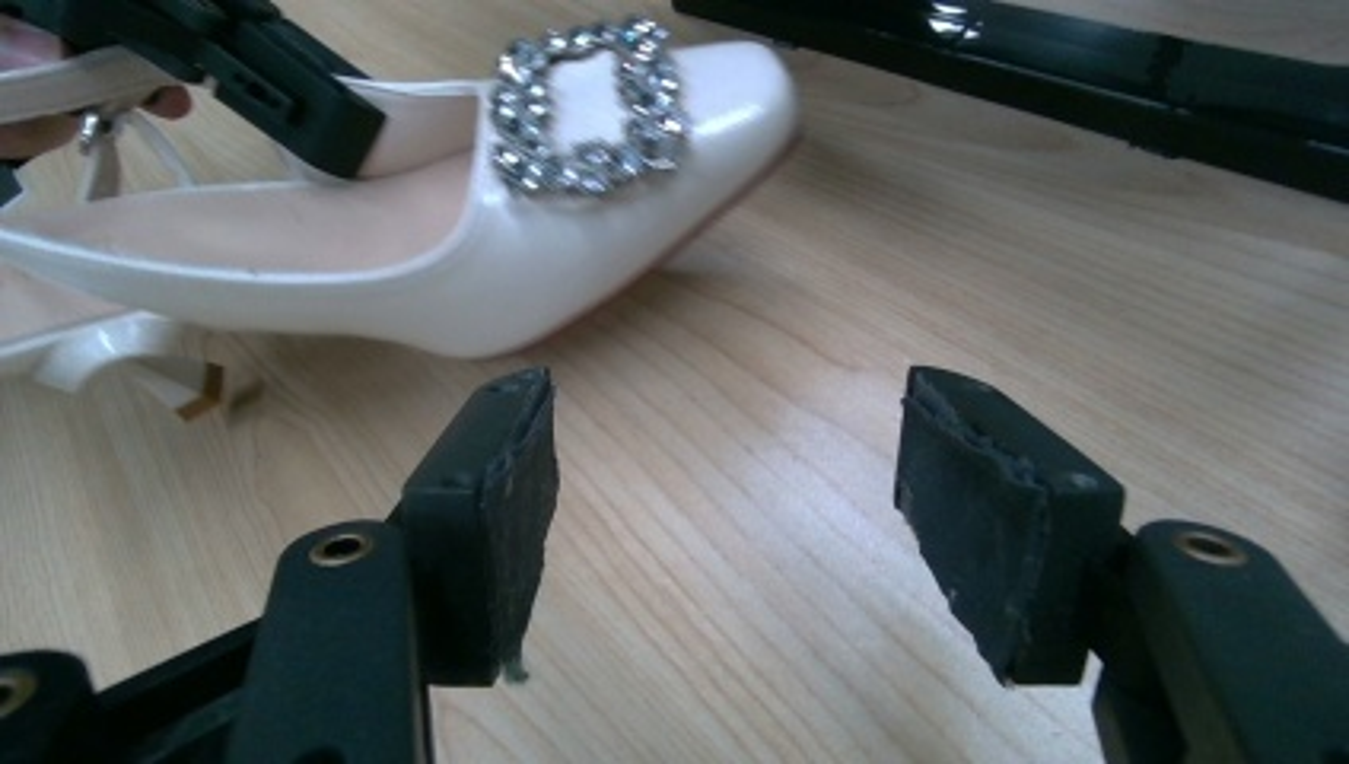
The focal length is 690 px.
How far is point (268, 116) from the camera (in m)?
0.183
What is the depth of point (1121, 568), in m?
0.069
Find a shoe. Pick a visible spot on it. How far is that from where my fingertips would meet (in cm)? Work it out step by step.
Where the fingertips would meet: at (727, 434), depth ≈ 11.2 cm
Shoe: at (542, 173), depth ≈ 14.8 cm
Forward = object depth - fingertip depth = 14.8 - 11.2 = 3.6 cm
Right of the fingertips ≈ -3.7 cm
Down from the fingertips ≈ -5.3 cm
Straight-line distance = √(forward² + right² + down²) = √(3.6² + (-3.7)² + (-5.3)²) = 7.4 cm
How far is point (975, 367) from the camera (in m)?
0.167
